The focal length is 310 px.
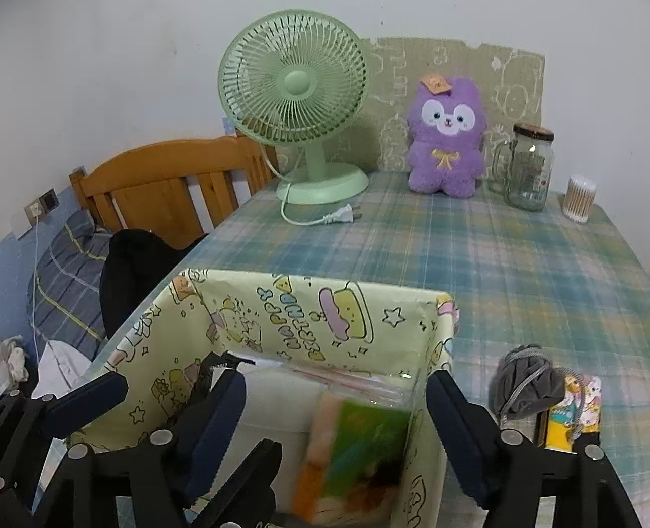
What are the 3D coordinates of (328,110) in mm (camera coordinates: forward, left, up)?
(412, -4, 224)

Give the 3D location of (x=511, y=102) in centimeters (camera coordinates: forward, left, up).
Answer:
(44.6, -34.1, 31.3)

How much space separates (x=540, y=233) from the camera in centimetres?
38.4

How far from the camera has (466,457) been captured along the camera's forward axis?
0.067 metres

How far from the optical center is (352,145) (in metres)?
0.616

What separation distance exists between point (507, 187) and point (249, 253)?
17.04 inches

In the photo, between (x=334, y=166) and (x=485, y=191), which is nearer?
(x=485, y=191)

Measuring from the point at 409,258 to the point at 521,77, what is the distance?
1.410 ft

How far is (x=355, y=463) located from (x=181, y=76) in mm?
834

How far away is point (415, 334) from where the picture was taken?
186mm

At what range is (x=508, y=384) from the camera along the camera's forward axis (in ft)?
0.591

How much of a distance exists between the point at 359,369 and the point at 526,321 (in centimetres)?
18.3

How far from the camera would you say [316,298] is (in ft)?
0.645

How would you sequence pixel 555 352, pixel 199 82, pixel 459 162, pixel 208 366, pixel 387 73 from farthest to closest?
pixel 199 82, pixel 387 73, pixel 459 162, pixel 555 352, pixel 208 366

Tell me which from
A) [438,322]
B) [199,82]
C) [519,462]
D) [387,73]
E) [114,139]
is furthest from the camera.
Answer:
[114,139]

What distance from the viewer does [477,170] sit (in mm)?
469

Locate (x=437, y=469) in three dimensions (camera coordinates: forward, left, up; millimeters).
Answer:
(92, -42, -76)

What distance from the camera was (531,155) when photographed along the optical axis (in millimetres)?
396

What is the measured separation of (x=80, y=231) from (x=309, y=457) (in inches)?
49.03

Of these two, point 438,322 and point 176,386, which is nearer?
point 438,322

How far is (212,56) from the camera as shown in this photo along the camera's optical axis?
56.1 centimetres

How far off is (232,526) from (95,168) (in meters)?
1.255
